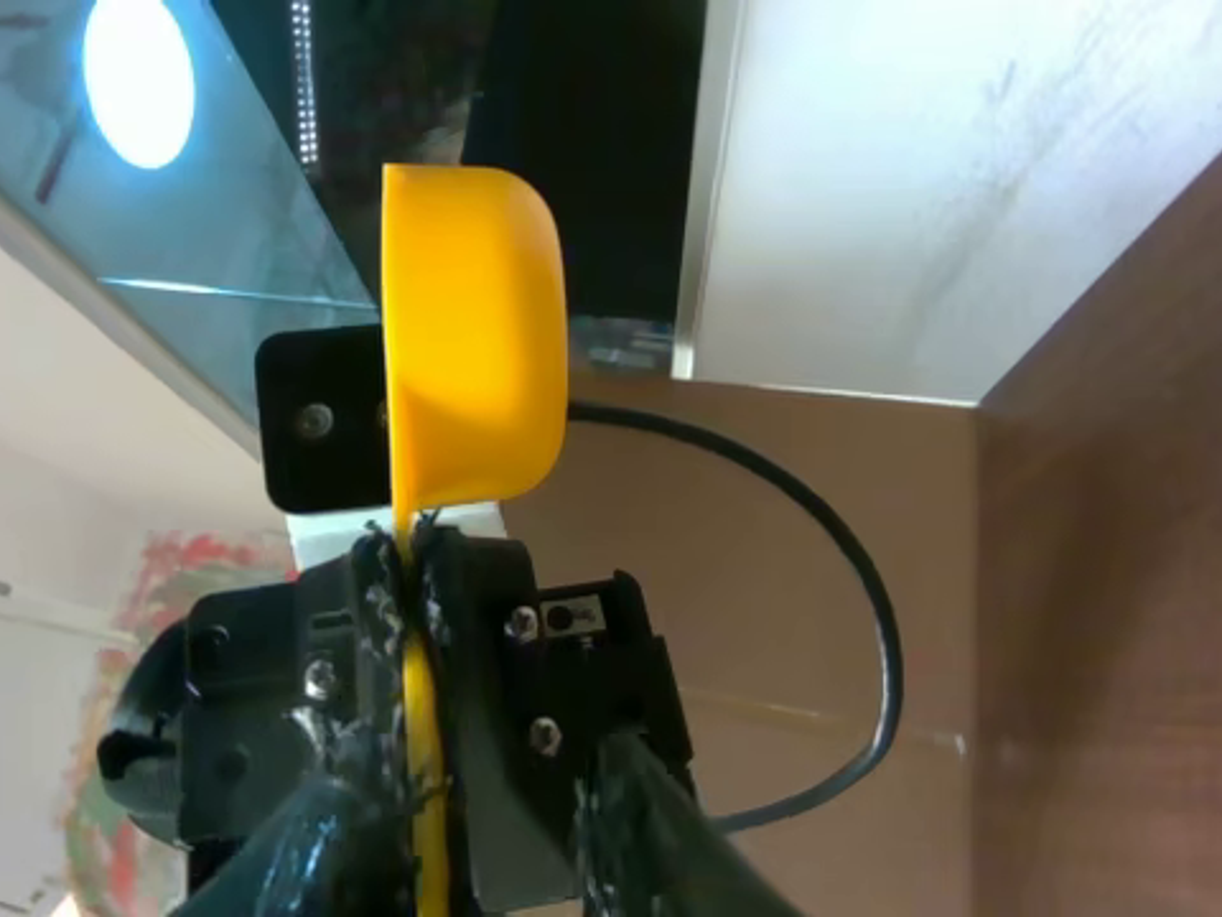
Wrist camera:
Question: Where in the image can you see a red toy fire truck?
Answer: I can't spot any red toy fire truck.

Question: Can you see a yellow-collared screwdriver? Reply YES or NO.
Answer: NO

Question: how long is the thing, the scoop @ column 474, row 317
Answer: 0.053 meters

